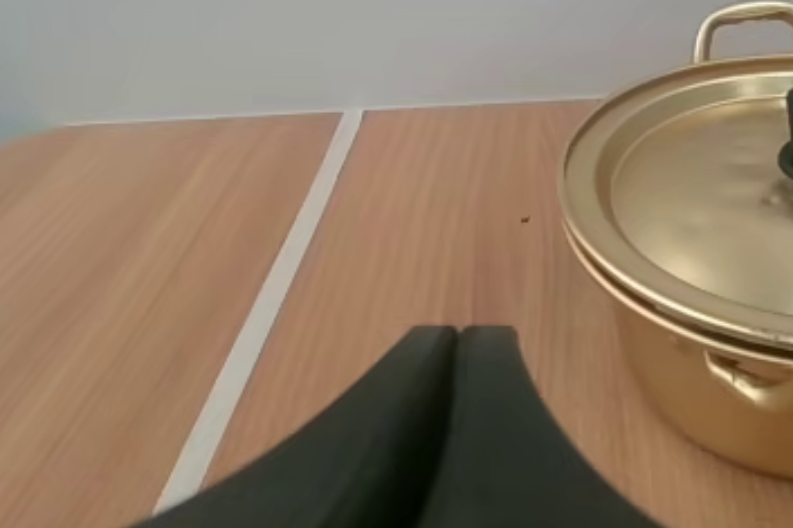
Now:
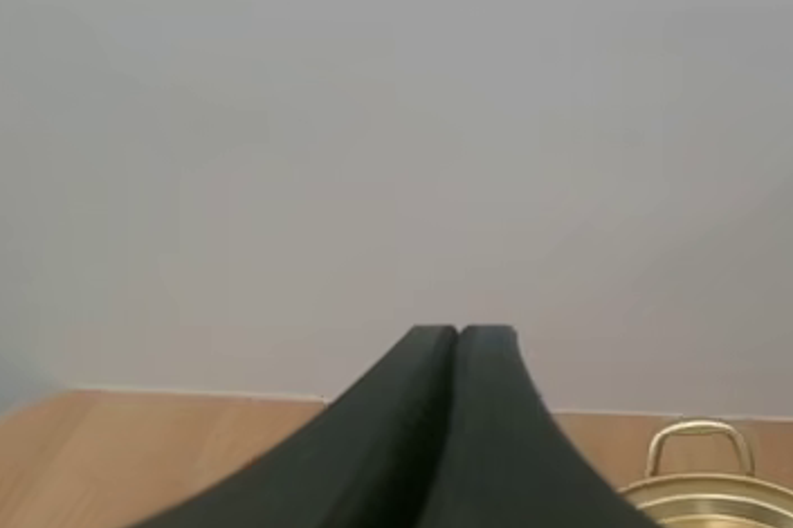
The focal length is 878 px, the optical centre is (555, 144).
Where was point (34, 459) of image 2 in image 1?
[20, 179]
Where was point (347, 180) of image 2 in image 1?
out of view
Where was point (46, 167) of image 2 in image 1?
out of view
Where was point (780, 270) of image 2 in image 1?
out of view
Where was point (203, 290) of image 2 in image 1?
out of view
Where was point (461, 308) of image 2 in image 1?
out of view
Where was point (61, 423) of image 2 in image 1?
[49, 151]
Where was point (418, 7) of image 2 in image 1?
out of view
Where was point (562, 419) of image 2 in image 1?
[597, 103]
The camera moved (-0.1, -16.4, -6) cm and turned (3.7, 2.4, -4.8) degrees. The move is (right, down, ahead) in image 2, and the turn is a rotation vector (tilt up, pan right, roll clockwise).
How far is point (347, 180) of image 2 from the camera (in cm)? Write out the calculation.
In image 1: out of view, so can't triangulate
Estimated depth ≈ 48.7 cm
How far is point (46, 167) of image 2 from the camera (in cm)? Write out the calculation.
In image 1: out of view, so can't triangulate
Estimated depth ≈ 49.1 cm
